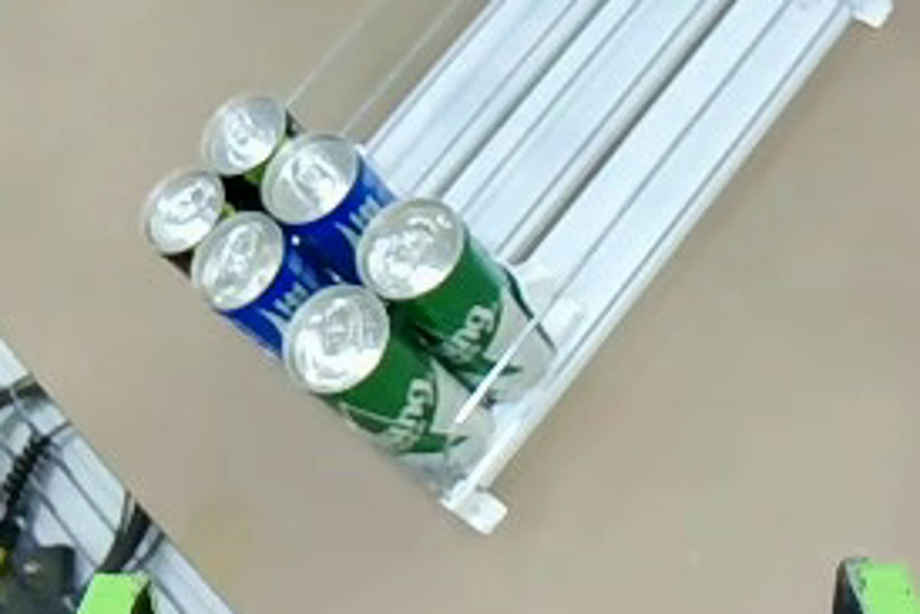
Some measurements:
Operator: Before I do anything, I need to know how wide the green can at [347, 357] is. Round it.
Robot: 0.04 m.
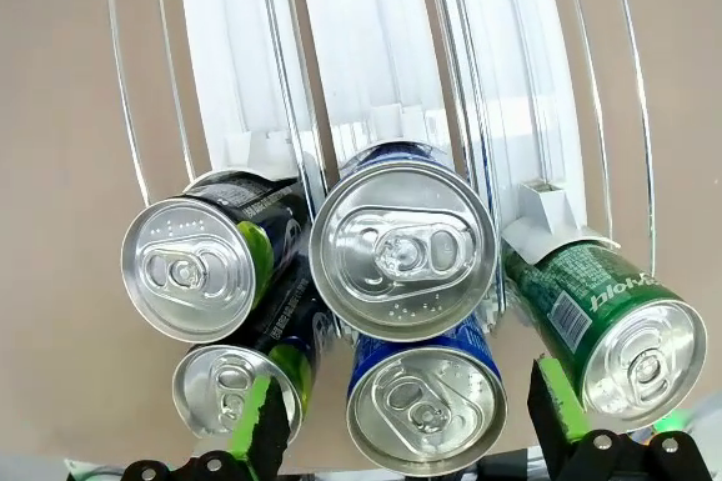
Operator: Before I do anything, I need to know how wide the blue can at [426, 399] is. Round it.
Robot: 0.05 m.
